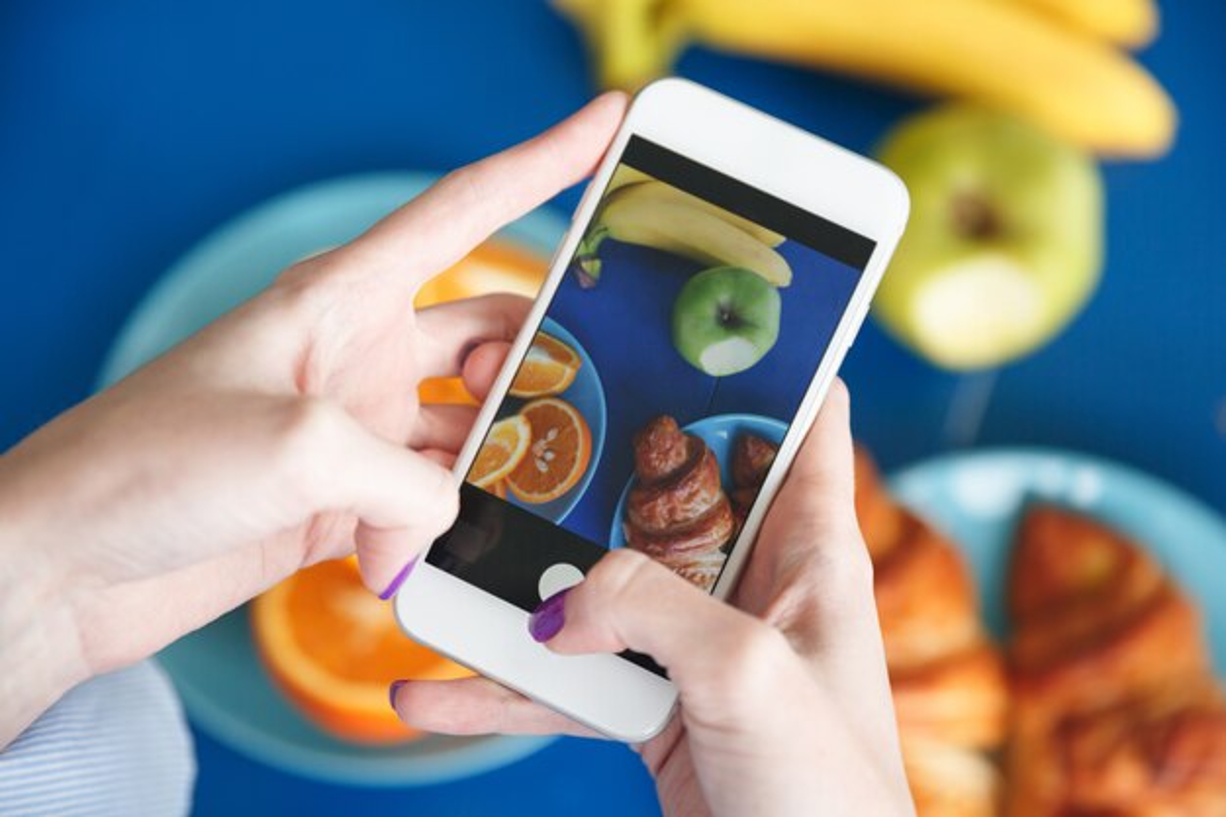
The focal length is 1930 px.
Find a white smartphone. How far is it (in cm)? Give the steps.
Location: (655, 384)
Edges: (496, 678), (796, 132)
Apparent size = √((796 − 496)² + (678 − 132)²) = 623 px
True size ≈ 15.5 cm
Depth = focal length × true size ÷ apparent size = 1930 × 15.5 ÷ 623 = 48.0 cm
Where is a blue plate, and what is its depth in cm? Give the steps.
Location: (228, 643)
Edges: (275, 202), (322, 778)
Apparent size = √((322 − 275)² + (778 − 202)²) = 578 px
True size ≈ 18.1 cm
Depth = focal length × true size ÷ apparent size = 1930 × 18.1 ÷ 578 = 60.4 cm
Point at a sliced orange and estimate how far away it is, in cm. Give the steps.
Location: (341, 653)
Edges: (273, 588), (420, 733)
Apparent size = √((420 − 273)² + (733 − 588)²) = 206 px
True size ≈ 6.0 cm
Depth = focal length × true size ÷ apparent size = 1930 × 6.0 ÷ 206 = 56.2 cm
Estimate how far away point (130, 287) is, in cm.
63.5
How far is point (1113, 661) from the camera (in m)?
0.591
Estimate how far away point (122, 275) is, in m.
0.636
